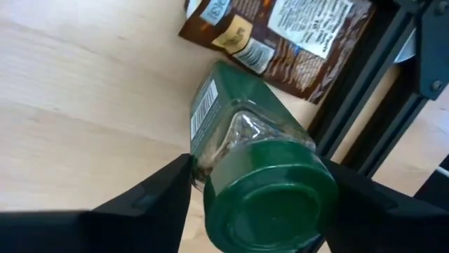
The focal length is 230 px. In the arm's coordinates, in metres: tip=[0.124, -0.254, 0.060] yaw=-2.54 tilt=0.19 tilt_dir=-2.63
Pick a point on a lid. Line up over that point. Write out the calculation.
Lid: at (270, 204)
Where the gripper would land: (246, 164)
Gap right in the image ≈ -0.004 m
Gap up in the image ≈ 0.010 m (measured in the arm's xy plane; from this camera angle, the point appears below the landing spot)
Image right, in the arm's axes = (cos(yaw), sin(yaw)) = (cos(-2.54), sin(-2.54)) = (-0.824, -0.566)
Image up, in the arm's axes = (-sin(yaw), cos(yaw)) = (0.566, -0.824)
Move = gap right × image right + gap up × image up = -0.004 × (-0.824, -0.566) + 0.010 × (0.566, -0.824) = (0.009, -0.006) m
New position = tip + move = (0.124, -0.254) + (0.009, -0.006) = (0.133, -0.260) m
Length of the move = √(0.009² + (-0.006)²) = 0.011 m
Lined up before moving (within 0.02 m)? 0.011 < 0.02, so yes
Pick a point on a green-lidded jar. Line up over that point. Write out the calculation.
Green-lidded jar: at (238, 140)
Where the gripper would land: (246, 164)
Gap right in the image ≈ -0.009 m
Gap up in the image ≈ 0.022 m
Image right, in the arm's axes = (cos(yaw), sin(yaw)) = (cos(-2.54), sin(-2.54)) = (-0.824, -0.566)
Image up, in the arm's axes = (-sin(yaw), cos(yaw)) = (0.566, -0.824)
Move = gap right × image right + gap up × image up = -0.009 × (-0.824, -0.566) + 0.022 × (0.566, -0.824) = (0.020, -0.013) m
New position = tip + move = (0.124, -0.254) + (0.020, -0.013) = (0.144, -0.267) m
Length of the move = √(0.020² + (-0.013)²) = 0.024 m
Lined up before moving (within 0.02 m)? 0.024 ≥ 0.02, so no
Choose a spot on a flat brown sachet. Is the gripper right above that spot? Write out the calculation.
Flat brown sachet: at (302, 35)
Where the gripper would land: (246, 164)
Gap right in the image ≈ 0.055 m
Gap up in the image ≈ 0.058 m
Image right, in the arm's axes = (cos(yaw), sin(yaw)) = (cos(-2.54), sin(-2.54)) = (-0.824, -0.566)
Image up, in the arm's axes = (-sin(yaw), cos(yaw)) = (0.566, -0.824)
Move = gap right × image right + gap up × image up = 0.055 × (-0.824, -0.566) + 0.058 × (0.566, -0.824) = (-0.012, -0.079) m
New position = tip + move = (0.124, -0.254) + (-0.012, -0.079) = (0.112, -0.333) m
Length of the move = √((-0.012)² + (-0.079)²) = 0.080 m
Lined up (within 0.02 m)? 0.080 ≥ 0.02, so no
